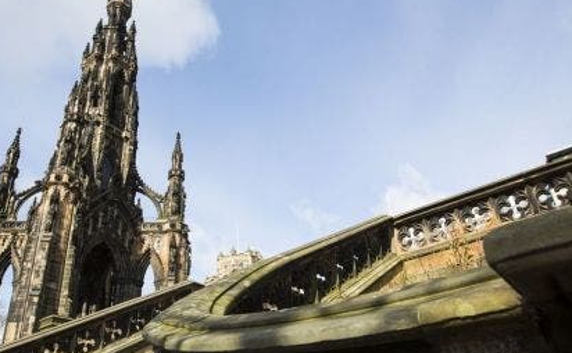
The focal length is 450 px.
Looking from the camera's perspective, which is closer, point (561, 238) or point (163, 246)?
point (561, 238)

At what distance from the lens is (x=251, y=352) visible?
1.62 metres

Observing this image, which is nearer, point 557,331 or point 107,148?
point 557,331

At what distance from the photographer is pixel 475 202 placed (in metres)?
6.95

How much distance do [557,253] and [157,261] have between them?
27.7m

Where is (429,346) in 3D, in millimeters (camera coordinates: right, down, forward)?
(390, 466, 1203)

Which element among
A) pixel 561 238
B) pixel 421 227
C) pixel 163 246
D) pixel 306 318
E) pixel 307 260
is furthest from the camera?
pixel 163 246

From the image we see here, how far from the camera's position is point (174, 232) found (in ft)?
90.3

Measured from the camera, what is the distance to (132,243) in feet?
88.5

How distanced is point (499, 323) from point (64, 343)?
894 cm

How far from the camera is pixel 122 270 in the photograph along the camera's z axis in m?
25.5

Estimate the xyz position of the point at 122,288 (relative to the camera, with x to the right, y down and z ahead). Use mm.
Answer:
(-9498, 6512, 25038)

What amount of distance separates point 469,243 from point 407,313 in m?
5.67

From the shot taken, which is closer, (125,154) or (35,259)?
(35,259)

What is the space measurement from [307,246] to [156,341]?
378 cm

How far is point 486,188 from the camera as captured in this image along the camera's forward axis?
681cm

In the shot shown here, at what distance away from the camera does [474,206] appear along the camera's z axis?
6.96m

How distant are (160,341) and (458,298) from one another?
185cm

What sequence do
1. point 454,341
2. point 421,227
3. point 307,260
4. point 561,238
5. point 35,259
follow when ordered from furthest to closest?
point 35,259, point 421,227, point 307,260, point 454,341, point 561,238

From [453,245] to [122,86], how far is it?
32.1 metres

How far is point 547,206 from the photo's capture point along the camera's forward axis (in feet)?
20.6

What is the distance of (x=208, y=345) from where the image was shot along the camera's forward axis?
1.86 meters

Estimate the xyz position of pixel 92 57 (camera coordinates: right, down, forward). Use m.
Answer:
(-14.33, -8.66, 33.12)
